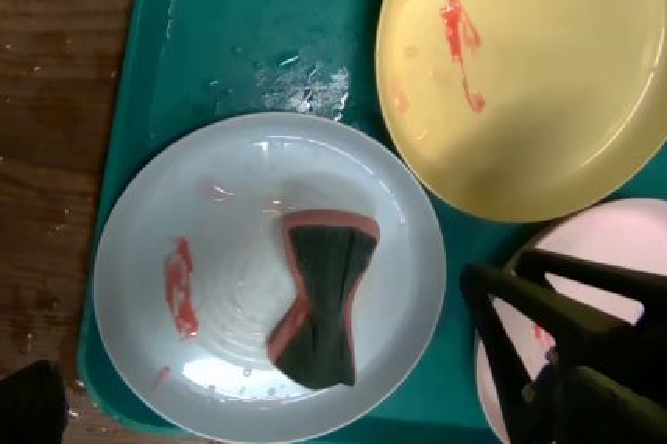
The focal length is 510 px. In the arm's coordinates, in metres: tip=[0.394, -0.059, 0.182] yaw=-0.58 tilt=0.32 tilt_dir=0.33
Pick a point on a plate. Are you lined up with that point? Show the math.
Plate: pixel (267, 164)
Going straight down, the gripper lands at: (242, 204)
Error right in the picture ≈ 0.012 m
Error up in the picture ≈ 0.021 m
Picture right, in the arm's axes = (cos(yaw), sin(yaw)) = (cos(-0.58), sin(-0.58)) = (0.836, -0.548)
Picture up, in the arm's axes = (-sin(yaw), cos(yaw)) = (0.548, 0.836)
Move = error right × picture right + error up × picture up = 0.012 × (0.836, -0.548) + 0.021 × (0.548, 0.836) = (0.022, 0.011) m
New position = tip + move = (0.394, -0.059) + (0.022, 0.011) = (0.416, -0.048) m
Length of the move = √(0.022² + 0.011²) = 0.025 m
Lined up (within 0.02 m)? 0.025 ≥ 0.02, so no
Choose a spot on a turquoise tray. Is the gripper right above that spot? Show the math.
Turquoise tray: pixel (256, 13)
Going straight down, the gripper lands at: (242, 204)
Error right in the picture ≈ 0.009 m
Error up in the picture ≈ 0.096 m
Picture right, in the arm's axes = (cos(yaw), sin(yaw)) = (cos(-0.58), sin(-0.58)) = (0.836, -0.548)
Picture up, in the arm's axes = (-sin(yaw), cos(yaw)) = (0.548, 0.836)
Move = error right × picture right + error up × picture up = 0.009 × (0.836, -0.548) + 0.096 × (0.548, 0.836) = (0.060, 0.075) m
New position = tip + move = (0.394, -0.059) + (0.060, 0.075) = (0.454, 0.016) m
Length of the move = √(0.060² + 0.075²) = 0.096 m
Lined up (within 0.02 m)? 0.096 ≥ 0.02, so no
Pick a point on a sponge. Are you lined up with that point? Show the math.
Sponge: pixel (329, 237)
Going straight down, the gripper lands at: (242, 204)
Error right in the picture ≈ 0.041 m
Error up in the picture ≈ -0.014 m
Picture right, in the arm's axes = (cos(yaw), sin(yaw)) = (cos(-0.58), sin(-0.58)) = (0.836, -0.548)
Picture up, in the arm's axes = (-sin(yaw), cos(yaw)) = (0.548, 0.836)
Move = error right × picture right + error up × picture up = 0.041 × (0.836, -0.548) + (-0.014) × (0.548, 0.836) = (0.027, -0.034) m
New position = tip + move = (0.394, -0.059) + (0.027, -0.034) = (0.421, -0.093) m
Length of the move = √(0.027² + (-0.034)²) = 0.043 m
Lined up (within 0.02 m)? 0.043 ≥ 0.02, so no
